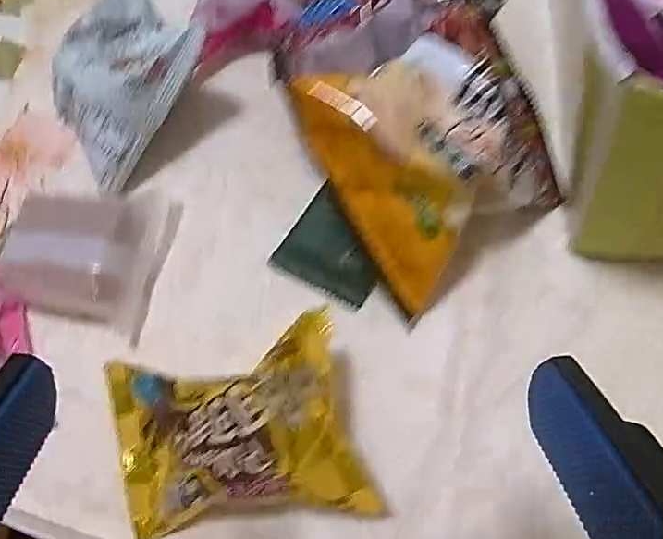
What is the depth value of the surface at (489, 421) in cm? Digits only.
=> 24.2
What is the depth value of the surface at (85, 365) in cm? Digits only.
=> 28.1
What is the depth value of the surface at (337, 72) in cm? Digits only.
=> 25.7
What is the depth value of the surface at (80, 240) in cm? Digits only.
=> 27.3
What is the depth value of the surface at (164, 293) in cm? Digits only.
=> 29.2
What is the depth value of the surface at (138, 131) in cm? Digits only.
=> 29.7
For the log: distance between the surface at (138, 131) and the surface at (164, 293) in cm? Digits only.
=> 9.2
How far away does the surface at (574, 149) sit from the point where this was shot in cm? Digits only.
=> 24.2
